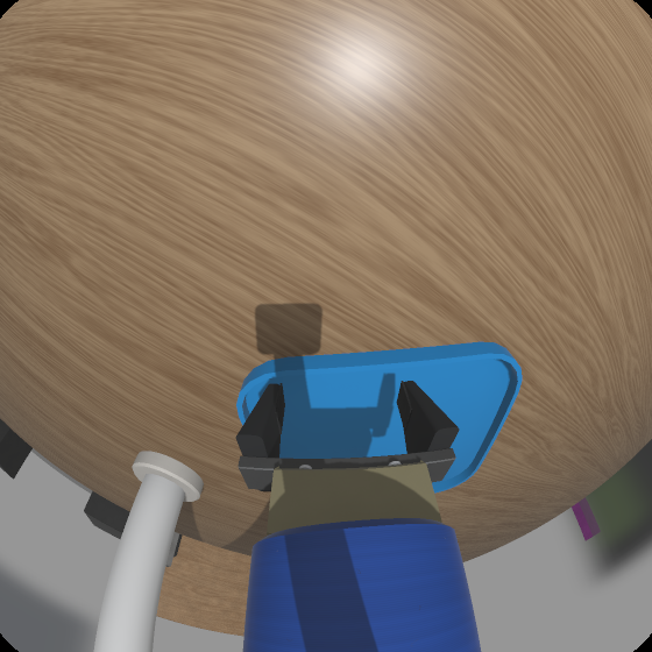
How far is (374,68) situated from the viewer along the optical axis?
0.090 m

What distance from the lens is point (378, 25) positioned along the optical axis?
0.248 ft

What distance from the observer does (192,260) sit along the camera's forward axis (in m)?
0.141

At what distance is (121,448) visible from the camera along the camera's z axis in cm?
25.5

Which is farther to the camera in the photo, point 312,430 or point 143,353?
point 312,430

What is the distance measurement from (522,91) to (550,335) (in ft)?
0.555

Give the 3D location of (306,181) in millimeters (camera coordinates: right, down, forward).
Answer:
(-9, -69, 121)

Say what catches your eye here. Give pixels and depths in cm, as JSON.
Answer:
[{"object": "tray", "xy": [370, 401], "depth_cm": 19.0}]

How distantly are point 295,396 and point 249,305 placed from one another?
0.072 meters

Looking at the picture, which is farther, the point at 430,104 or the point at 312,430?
the point at 312,430

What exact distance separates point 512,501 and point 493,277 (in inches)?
17.65

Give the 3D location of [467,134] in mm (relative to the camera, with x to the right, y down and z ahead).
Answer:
(71, -96, 104)

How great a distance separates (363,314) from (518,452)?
0.270 meters

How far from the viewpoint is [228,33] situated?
0.076 m

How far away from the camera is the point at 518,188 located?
0.115 metres

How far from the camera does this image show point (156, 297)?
0.500 feet

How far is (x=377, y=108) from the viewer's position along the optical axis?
3.98 inches

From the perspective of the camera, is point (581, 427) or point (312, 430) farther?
point (581, 427)
